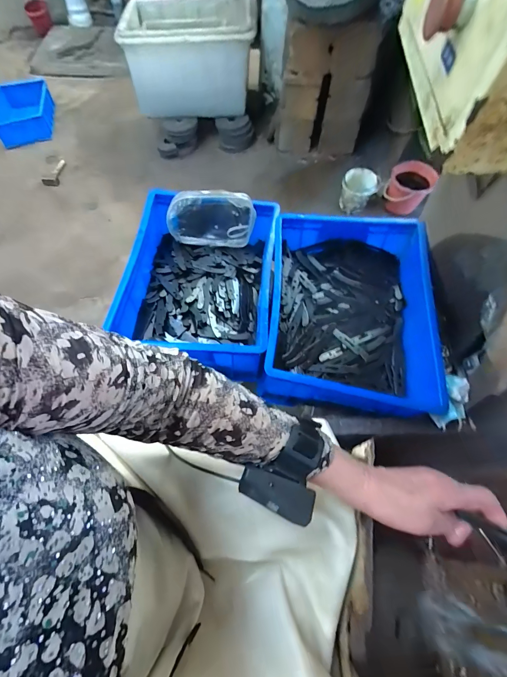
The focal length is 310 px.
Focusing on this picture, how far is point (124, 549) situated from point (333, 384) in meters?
0.41

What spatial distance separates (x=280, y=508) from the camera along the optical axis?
0.911 feet

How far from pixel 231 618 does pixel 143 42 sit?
2.33 meters

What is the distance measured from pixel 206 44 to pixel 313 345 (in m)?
1.80

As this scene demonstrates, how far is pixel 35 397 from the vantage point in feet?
0.54

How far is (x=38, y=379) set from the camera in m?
0.17

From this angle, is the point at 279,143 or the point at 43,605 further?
the point at 279,143

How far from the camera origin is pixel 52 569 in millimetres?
149

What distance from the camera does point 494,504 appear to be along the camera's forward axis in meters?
0.30

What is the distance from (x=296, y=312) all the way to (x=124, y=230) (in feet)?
5.30

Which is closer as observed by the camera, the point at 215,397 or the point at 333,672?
the point at 215,397

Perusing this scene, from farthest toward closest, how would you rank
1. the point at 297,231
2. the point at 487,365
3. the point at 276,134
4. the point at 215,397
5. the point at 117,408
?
the point at 276,134
the point at 297,231
the point at 487,365
the point at 215,397
the point at 117,408

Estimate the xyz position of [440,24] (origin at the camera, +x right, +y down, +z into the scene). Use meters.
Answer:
(0.168, -0.285, 0.345)

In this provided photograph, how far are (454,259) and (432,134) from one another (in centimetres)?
29.4

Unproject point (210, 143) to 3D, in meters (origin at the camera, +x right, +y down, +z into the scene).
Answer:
(-0.296, -1.184, 2.066)

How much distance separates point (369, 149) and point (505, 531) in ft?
7.39

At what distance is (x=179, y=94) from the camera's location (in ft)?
6.59

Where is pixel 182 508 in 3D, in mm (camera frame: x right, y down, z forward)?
(-88, 208, 341)

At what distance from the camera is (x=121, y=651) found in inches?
6.60

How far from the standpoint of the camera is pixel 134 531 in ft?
0.68

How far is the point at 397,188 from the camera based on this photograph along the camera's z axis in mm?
1811

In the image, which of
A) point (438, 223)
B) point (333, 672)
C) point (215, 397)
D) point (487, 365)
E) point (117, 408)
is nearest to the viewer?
point (117, 408)

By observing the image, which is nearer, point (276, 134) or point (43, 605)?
point (43, 605)
